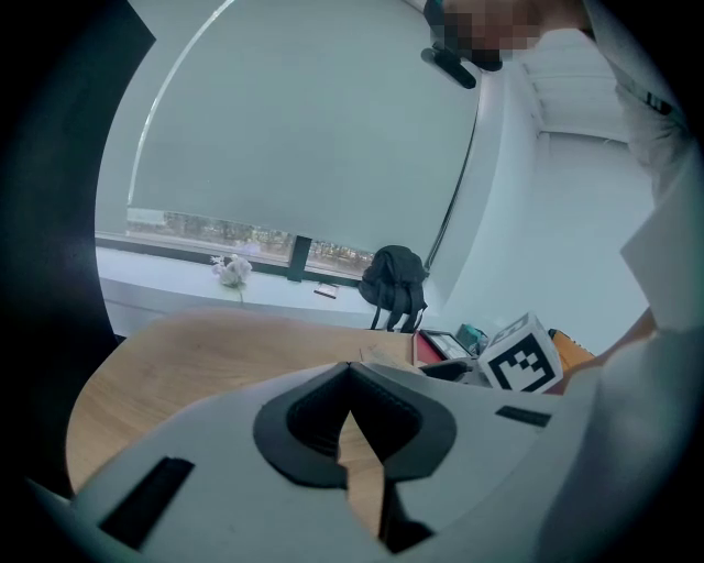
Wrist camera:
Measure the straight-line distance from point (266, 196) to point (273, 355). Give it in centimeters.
60.2cm

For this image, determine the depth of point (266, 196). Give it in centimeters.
58.7cm

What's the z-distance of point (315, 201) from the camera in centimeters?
67.2cm

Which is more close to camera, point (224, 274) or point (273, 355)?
point (273, 355)

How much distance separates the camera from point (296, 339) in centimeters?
35.9cm

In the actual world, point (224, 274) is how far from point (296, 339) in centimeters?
44.1cm

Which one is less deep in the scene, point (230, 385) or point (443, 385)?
point (443, 385)

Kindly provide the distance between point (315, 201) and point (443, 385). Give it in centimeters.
75.2cm

